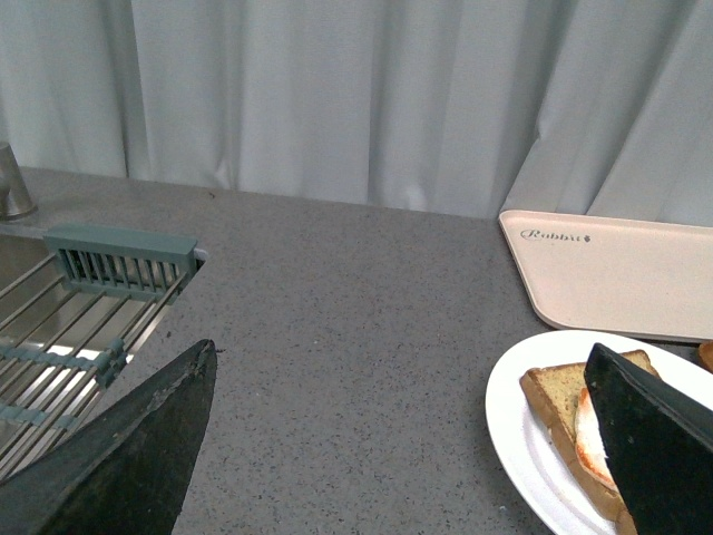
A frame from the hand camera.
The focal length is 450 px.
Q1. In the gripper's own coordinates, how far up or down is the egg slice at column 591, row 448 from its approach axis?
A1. Down: 19.1 cm

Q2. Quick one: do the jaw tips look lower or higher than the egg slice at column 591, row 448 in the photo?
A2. Higher

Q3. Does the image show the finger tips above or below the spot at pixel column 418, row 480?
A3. Above

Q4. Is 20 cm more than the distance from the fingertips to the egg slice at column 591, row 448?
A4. No

